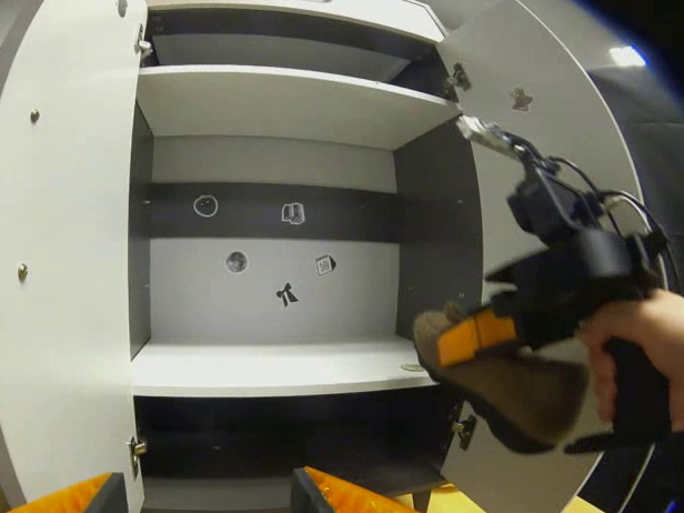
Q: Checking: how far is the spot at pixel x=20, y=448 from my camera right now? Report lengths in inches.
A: About 3.6 inches
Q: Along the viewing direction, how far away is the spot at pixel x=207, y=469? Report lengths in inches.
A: About 16.1 inches
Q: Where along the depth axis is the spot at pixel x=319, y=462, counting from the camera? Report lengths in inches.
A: About 18.7 inches
